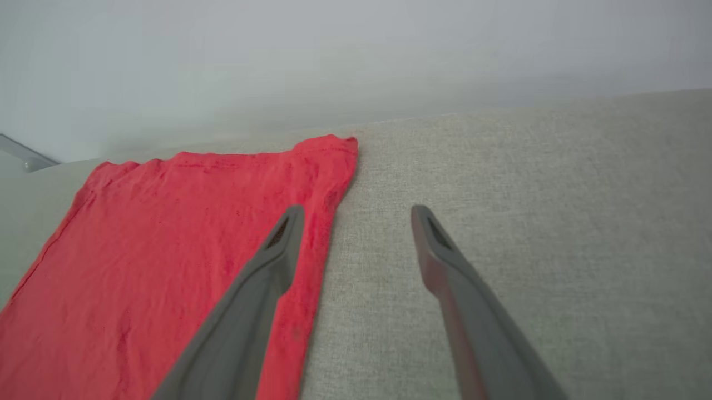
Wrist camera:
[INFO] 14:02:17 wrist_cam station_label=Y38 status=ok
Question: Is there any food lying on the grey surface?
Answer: No, there is no food on the grey surface.

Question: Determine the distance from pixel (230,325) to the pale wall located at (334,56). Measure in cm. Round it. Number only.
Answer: 38

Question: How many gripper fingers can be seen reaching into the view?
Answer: Two gripper fingers are visible.

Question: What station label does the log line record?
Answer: Y38

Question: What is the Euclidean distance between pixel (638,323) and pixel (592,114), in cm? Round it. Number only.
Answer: 18

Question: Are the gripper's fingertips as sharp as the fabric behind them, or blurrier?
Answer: Blurrier than the fabric

